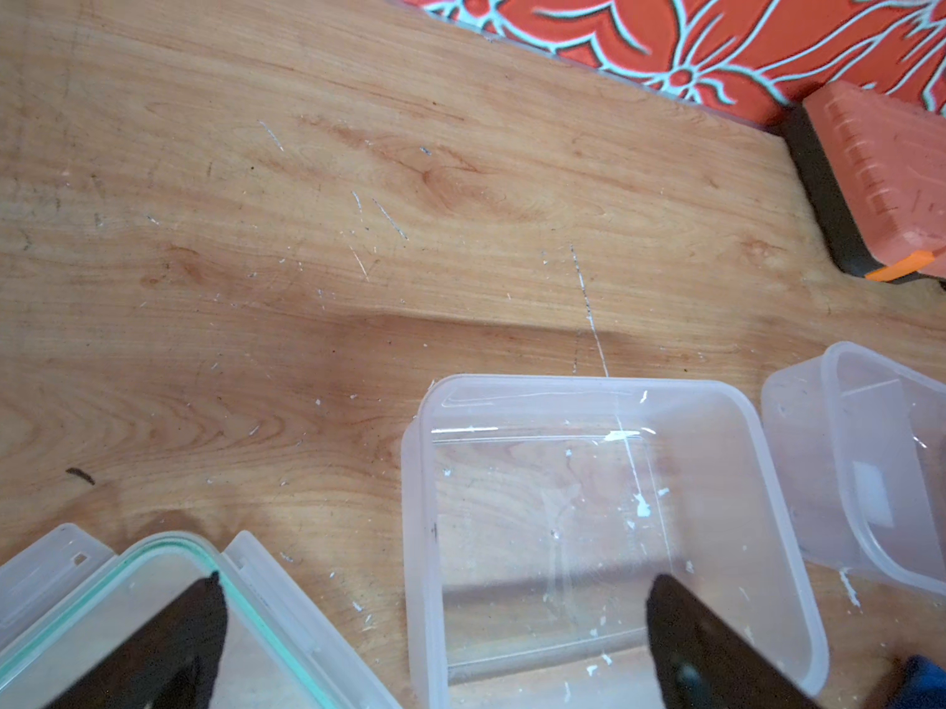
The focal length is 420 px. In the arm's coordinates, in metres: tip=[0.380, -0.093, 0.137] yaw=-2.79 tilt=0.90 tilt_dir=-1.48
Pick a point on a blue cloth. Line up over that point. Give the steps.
Blue cloth: at (923, 706)
Where the gripper would land: (355, 569)
Offset right in the picture ≈ 0.356 m
Offset up in the picture ≈ -0.081 m
Picture right, in the arm's axes = (cos(yaw), sin(yaw)) = (cos(-2.79), sin(-2.79)) = (-0.939, -0.344)
Picture up, in the arm's axes = (-sin(yaw), cos(yaw)) = (0.344, -0.939)
Move = offset right * picture right + offset up * picture up = 0.356 * (-0.939, -0.344) + (-0.081) * (0.344, -0.939) = (-0.362, -0.046) m
Goal = tip + move = (0.380, -0.093) + (-0.362, -0.046) = (0.018, -0.139) m
Length of the move = sqrt((-0.362)^2 + (-0.046)^2) = 0.365 m
Lined up to begin with (within 0.02 m)? 0.365 >= 0.02, so no
